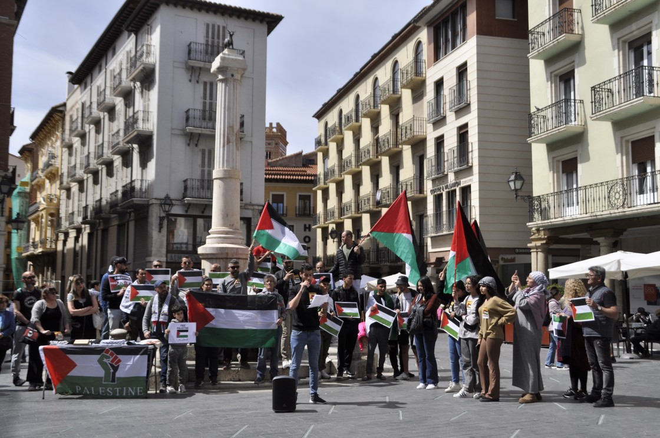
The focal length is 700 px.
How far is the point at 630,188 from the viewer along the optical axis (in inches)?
909

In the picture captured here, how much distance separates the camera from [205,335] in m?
12.0

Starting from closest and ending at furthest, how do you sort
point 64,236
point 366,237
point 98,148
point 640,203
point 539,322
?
point 539,322, point 366,237, point 640,203, point 98,148, point 64,236

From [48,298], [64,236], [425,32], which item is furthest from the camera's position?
[64,236]

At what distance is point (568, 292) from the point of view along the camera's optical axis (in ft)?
34.6

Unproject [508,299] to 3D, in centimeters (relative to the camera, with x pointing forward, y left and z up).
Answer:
(1532, -388, -175)

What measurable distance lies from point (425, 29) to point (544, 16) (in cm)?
996

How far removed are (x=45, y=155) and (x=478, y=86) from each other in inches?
1923

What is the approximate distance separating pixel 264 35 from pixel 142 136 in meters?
8.77

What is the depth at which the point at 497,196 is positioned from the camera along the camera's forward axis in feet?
103

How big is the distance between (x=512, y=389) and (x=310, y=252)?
4684cm

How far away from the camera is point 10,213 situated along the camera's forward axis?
6962 centimetres

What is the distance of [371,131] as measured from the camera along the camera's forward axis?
45.2 meters

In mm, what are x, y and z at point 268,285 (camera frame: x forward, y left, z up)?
(12250, 1071, -1153)

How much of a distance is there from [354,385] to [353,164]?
35.6 metres

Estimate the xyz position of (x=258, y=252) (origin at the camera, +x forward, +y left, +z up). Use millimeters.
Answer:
(17031, 1717, -805)

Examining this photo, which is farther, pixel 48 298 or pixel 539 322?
pixel 48 298

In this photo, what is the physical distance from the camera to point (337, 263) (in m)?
14.9

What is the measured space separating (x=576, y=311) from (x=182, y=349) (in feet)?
20.3

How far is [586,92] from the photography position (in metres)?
25.4

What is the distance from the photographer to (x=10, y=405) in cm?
1020

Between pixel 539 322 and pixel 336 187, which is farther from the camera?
pixel 336 187

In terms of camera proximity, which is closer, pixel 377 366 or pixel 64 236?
pixel 377 366
